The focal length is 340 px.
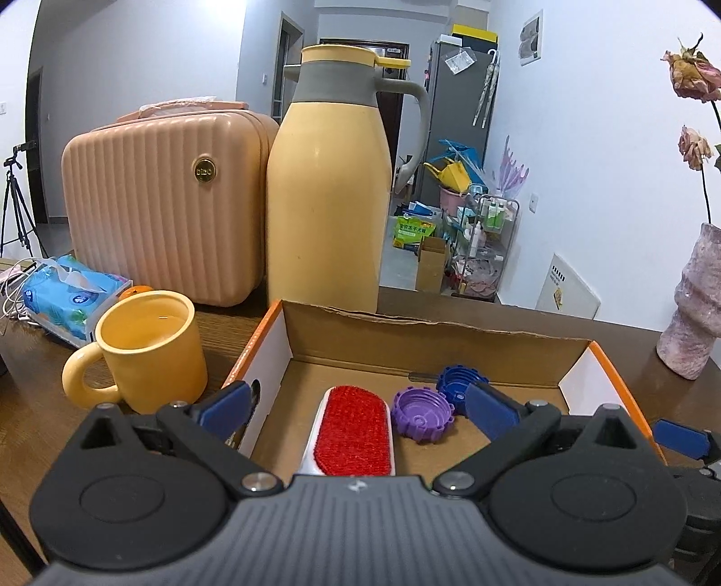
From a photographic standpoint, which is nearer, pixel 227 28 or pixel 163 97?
pixel 227 28

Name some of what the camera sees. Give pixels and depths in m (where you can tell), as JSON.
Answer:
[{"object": "pink case", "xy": [158, 203], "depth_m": 0.317}, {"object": "tall yellow thermos", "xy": [330, 199], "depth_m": 0.315}, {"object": "tissue pack", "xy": [67, 287]}, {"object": "open cardboard box", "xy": [433, 336], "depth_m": 0.306}, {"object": "blue cap", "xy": [457, 378], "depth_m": 0.306}, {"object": "yellow mug", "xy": [148, 348]}]

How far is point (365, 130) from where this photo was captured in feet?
0.991

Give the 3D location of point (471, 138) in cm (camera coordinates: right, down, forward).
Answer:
(92.6, -134.3, 244.6)

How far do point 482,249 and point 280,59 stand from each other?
2894 millimetres

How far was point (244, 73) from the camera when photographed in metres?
2.083

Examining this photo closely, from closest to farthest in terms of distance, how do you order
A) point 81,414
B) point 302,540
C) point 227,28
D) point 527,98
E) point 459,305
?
point 302,540 < point 81,414 < point 459,305 < point 527,98 < point 227,28

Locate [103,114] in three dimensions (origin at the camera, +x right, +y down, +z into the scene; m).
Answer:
(-2.384, -1.741, 2.092)

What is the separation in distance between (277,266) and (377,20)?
4.525 metres

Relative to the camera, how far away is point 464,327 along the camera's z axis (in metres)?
0.298

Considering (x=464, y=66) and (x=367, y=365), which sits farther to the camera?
(x=464, y=66)

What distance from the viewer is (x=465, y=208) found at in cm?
203.3

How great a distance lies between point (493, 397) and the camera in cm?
11.5

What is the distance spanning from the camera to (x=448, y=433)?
269 mm

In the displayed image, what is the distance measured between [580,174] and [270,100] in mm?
2794

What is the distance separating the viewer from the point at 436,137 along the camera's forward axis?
2.488 meters

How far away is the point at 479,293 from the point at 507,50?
1877mm

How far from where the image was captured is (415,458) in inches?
9.71
